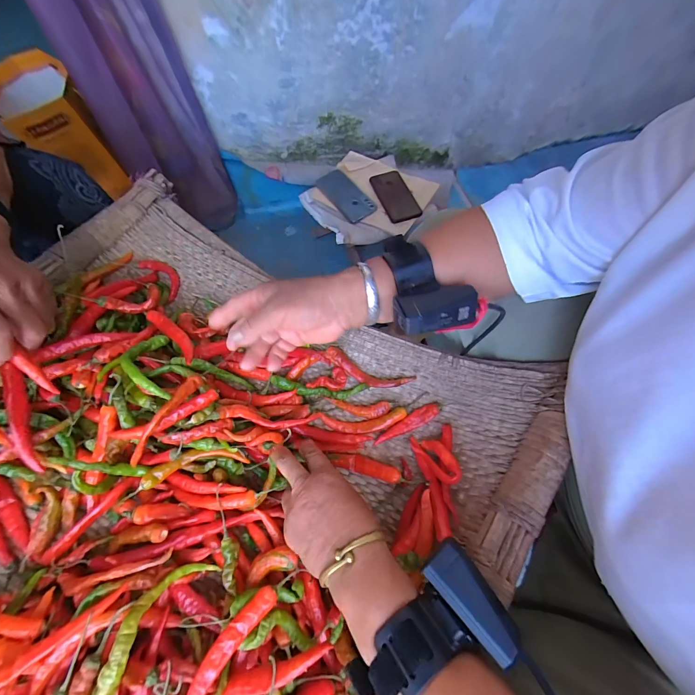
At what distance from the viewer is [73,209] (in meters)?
0.414

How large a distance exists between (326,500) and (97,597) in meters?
0.198

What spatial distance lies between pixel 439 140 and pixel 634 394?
0.973 meters

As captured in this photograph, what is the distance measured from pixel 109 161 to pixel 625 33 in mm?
1367

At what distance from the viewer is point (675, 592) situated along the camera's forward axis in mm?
167

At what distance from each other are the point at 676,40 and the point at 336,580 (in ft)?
4.906

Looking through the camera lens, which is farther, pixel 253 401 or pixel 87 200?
pixel 87 200

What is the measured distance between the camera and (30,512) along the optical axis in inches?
13.24

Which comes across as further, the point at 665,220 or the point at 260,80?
the point at 260,80

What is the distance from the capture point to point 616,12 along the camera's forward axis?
2.550ft

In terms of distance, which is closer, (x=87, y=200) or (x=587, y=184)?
(x=587, y=184)

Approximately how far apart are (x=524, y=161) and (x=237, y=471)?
128.8cm

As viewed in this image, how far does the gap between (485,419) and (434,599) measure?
182 mm

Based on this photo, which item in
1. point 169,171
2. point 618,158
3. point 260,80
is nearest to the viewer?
point 618,158

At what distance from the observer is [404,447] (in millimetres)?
362

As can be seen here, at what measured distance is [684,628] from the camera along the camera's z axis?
16.4cm

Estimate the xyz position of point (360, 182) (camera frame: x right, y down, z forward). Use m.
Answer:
(0.033, -0.408, 0.789)

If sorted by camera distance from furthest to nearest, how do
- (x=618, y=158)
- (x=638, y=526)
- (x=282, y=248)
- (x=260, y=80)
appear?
(x=282, y=248) → (x=260, y=80) → (x=618, y=158) → (x=638, y=526)

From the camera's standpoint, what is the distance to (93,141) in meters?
0.765

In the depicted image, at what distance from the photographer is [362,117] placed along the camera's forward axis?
2.721 ft

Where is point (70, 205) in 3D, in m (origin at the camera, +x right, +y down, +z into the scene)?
(-0.357, -0.183, 0.408)

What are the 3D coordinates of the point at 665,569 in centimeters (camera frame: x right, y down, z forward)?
(17.2, 12.0, 17.2)

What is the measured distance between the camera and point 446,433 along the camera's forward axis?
1.135ft
